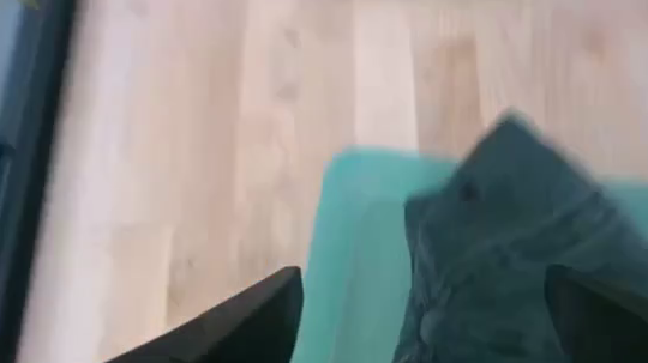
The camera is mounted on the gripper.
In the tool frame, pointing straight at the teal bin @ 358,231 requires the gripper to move down.
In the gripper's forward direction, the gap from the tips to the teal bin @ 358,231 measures 15.8cm.
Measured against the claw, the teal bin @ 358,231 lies left.
